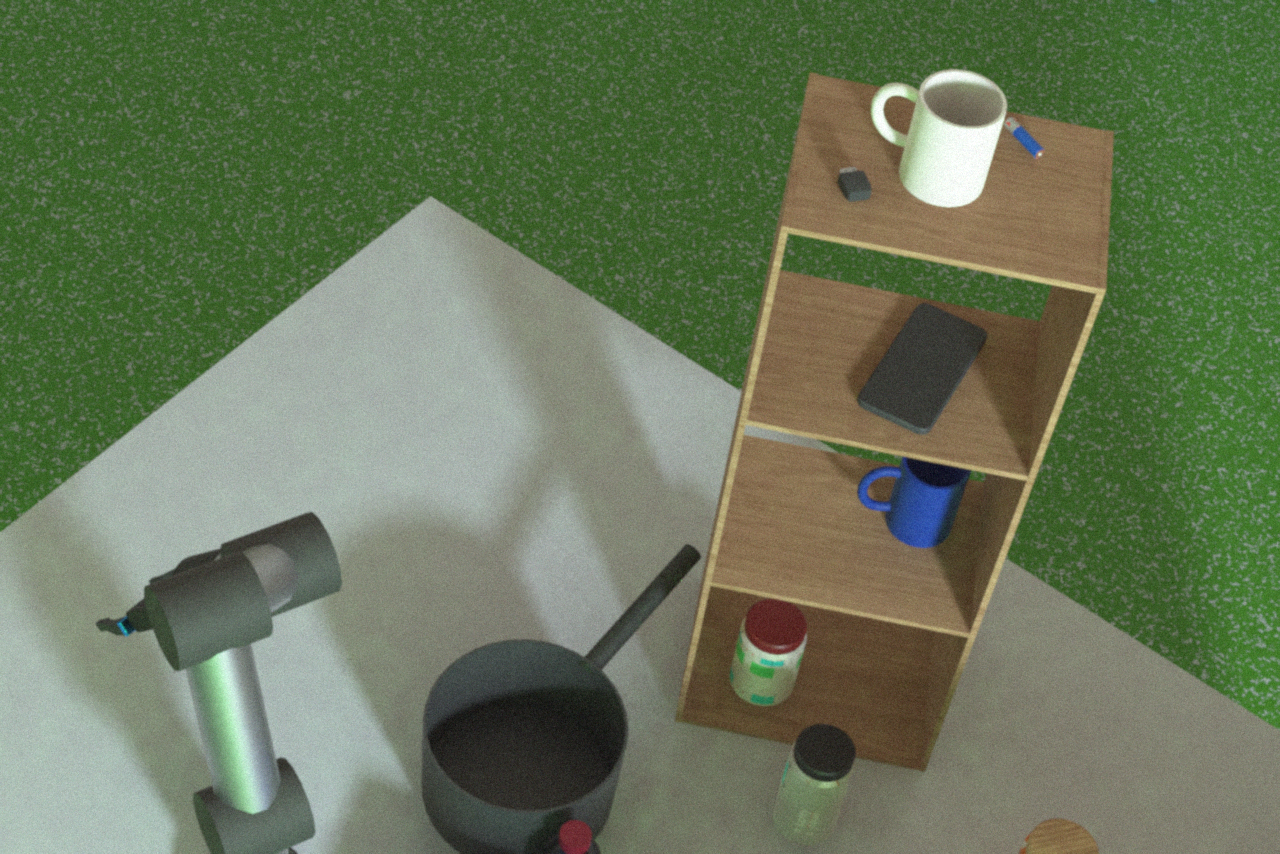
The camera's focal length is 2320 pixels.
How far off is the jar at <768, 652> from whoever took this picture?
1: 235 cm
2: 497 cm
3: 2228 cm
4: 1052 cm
1: 235 cm
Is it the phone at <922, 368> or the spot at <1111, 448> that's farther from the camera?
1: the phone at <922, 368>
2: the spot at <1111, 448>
2: the spot at <1111, 448>
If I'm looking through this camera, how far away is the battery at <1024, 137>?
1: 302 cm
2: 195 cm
2: 195 cm
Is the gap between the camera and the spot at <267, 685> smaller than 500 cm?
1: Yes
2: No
1: Yes
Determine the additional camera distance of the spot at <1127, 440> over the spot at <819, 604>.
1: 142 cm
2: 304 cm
1: 142 cm
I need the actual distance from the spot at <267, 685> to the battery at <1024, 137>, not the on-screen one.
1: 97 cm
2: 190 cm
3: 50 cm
1: 97 cm
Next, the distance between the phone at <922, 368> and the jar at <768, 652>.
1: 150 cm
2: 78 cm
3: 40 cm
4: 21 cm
3: 40 cm
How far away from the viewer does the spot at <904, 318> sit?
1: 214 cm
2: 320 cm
1: 214 cm
